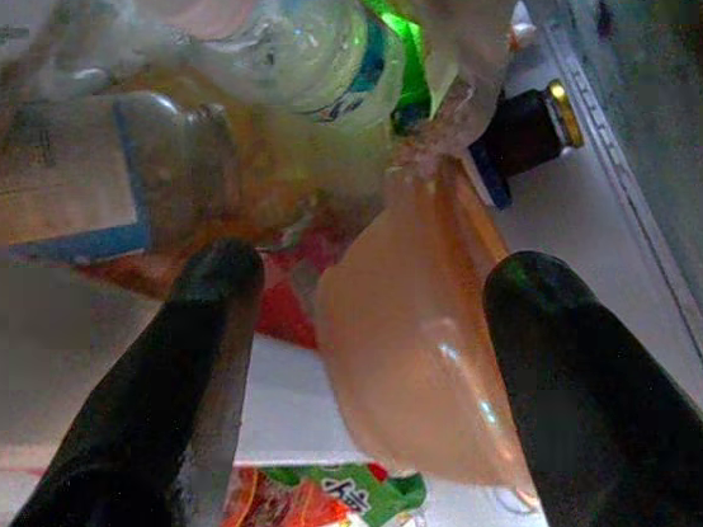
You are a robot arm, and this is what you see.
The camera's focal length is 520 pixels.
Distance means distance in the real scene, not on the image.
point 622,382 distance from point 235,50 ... 0.13 m.
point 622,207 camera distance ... 0.48 m.
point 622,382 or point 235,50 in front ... Point 622,382.
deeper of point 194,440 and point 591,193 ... Point 591,193.
